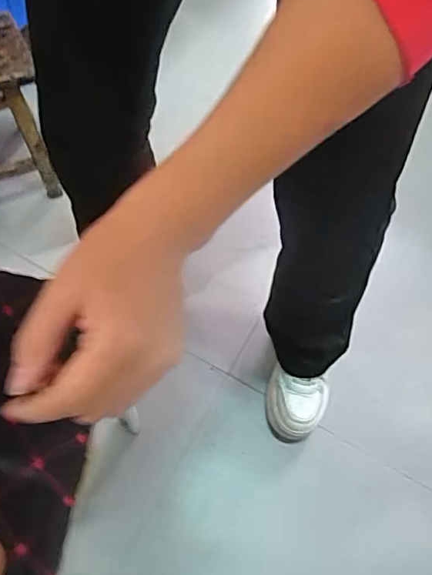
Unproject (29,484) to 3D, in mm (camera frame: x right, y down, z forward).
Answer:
(-134, 141, 336)

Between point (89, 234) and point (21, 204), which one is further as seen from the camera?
point (21, 204)

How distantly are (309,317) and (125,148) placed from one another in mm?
415

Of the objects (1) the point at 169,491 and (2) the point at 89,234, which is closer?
(2) the point at 89,234

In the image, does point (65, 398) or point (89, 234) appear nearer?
point (65, 398)

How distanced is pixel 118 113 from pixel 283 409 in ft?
1.75

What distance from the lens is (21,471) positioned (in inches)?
13.10

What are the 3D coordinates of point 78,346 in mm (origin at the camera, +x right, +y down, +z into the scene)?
(-61, 26, 211)

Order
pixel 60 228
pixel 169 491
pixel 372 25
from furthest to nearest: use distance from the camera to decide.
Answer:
pixel 60 228, pixel 169 491, pixel 372 25

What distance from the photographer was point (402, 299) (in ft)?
3.98

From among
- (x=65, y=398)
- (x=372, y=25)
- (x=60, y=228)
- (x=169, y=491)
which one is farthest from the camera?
(x=60, y=228)

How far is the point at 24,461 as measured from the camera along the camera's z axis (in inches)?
13.25

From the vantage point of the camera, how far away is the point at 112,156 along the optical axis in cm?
51.0

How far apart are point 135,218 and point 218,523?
2.480ft

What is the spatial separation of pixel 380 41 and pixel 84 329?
0.18 meters

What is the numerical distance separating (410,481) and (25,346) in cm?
105.6

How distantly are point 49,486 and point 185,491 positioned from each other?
0.54 m

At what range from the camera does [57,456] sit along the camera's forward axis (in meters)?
0.35

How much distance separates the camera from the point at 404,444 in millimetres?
1106

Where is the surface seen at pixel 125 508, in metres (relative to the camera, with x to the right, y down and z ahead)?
(-0.148, 0.357, 0.770)

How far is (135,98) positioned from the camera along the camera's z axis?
501 mm

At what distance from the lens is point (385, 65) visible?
0.23 metres

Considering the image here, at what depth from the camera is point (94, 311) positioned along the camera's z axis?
0.703 ft
